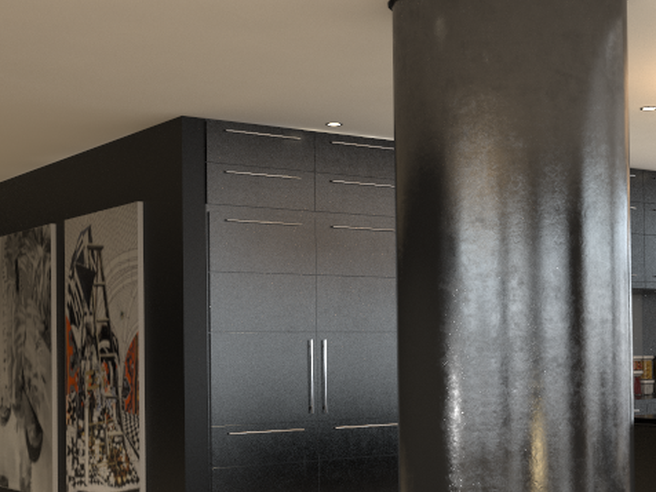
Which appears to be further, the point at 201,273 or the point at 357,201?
the point at 357,201

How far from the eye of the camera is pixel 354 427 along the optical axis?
24.1 feet

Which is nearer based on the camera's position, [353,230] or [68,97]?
[68,97]

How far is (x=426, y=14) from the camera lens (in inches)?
178

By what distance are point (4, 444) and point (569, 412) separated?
5.94m

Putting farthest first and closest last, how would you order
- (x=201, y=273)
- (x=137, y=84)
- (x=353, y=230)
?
(x=353, y=230) → (x=201, y=273) → (x=137, y=84)

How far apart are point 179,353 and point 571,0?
3.33 metres

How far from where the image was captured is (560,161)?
14.2 ft

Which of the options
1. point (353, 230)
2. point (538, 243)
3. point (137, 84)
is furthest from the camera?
point (353, 230)

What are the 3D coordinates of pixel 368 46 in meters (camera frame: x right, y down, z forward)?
(0.18, -0.87, 5.39)

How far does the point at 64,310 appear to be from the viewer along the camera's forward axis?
27.3 feet

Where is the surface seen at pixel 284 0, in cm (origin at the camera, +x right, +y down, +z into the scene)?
(-16, -93, 471)

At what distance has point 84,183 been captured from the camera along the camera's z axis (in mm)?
8066

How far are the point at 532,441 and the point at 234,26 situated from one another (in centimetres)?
211

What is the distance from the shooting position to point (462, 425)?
4.31 m

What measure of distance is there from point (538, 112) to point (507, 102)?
0.37 ft

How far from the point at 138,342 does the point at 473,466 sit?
3.36m

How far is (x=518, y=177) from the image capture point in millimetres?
4323

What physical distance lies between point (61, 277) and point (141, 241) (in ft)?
4.33

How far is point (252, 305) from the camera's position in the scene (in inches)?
277

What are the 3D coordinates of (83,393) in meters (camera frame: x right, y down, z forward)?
(-1.57, 0.95, 7.90)

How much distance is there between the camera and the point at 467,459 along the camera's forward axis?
429 cm
